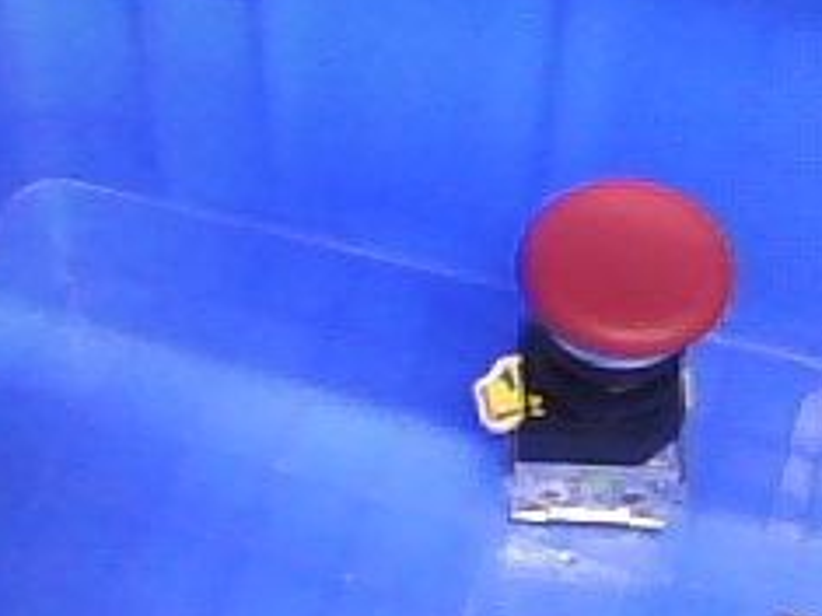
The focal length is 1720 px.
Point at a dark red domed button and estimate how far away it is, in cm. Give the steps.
Position in the image: (620, 267)
Edge pixels: (519, 269), (729, 269)
Size in the image = 729 − 519 = 210 px
True size ≈ 3.7 cm
Distance = focal length × true size / size in the image = 1720 × 3.7 / 210 = 30.3 cm
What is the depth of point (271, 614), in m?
0.351
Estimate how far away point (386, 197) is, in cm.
39.0
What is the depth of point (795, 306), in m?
0.371
